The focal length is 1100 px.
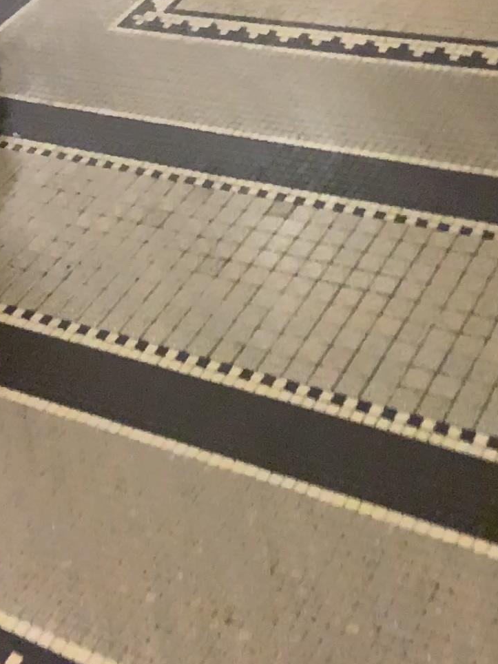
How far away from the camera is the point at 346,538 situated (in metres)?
1.42

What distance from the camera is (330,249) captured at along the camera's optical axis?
1.85m

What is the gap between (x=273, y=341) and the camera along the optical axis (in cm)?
172

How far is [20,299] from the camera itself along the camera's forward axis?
192 centimetres

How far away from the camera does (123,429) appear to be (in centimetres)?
165

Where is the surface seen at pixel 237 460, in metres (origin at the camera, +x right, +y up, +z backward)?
(-0.02, -0.18, -1.57)

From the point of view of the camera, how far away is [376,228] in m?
1.87

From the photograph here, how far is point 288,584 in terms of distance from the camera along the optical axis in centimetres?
139

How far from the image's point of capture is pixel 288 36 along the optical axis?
2412 millimetres

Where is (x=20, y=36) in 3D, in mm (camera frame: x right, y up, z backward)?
(-560, 723, -2690)

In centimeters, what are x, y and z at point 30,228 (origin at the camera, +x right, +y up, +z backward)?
(-41, 20, -208)

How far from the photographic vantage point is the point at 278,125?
2.17m
